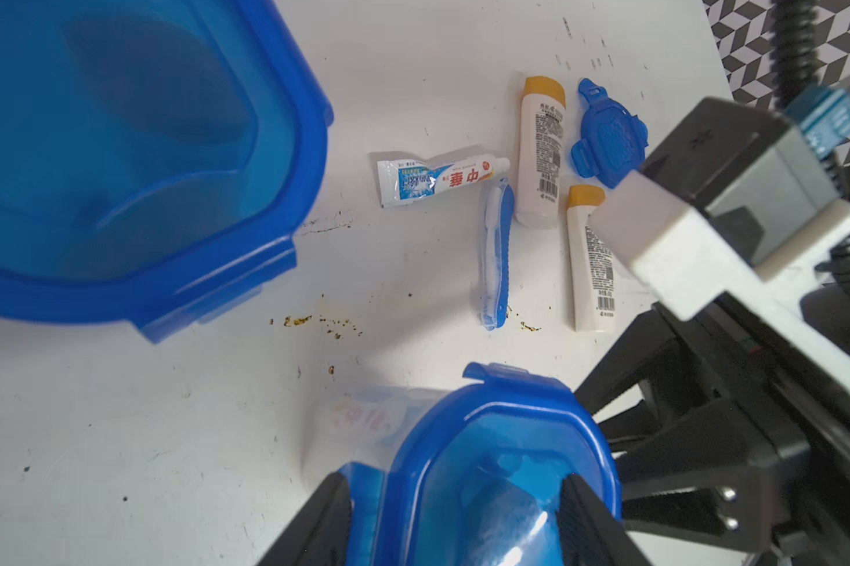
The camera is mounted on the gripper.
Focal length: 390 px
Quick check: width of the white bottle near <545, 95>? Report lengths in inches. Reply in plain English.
A gripper closing on the white bottle near <545, 95> needs an opening of about 1.4 in.
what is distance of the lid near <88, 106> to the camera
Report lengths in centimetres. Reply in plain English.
The camera is separated from the lid near <88, 106> by 8.0 cm.
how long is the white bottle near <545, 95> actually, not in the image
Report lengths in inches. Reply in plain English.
Lengthwise, the white bottle near <545, 95> comes in at around 4.8 in.
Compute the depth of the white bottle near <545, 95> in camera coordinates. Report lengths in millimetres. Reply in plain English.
Measured from the camera, the white bottle near <545, 95> is 322 mm away.
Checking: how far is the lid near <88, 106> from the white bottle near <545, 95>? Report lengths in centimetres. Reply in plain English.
Measured point to point, the lid near <88, 106> and the white bottle near <545, 95> are 30.6 cm apart.
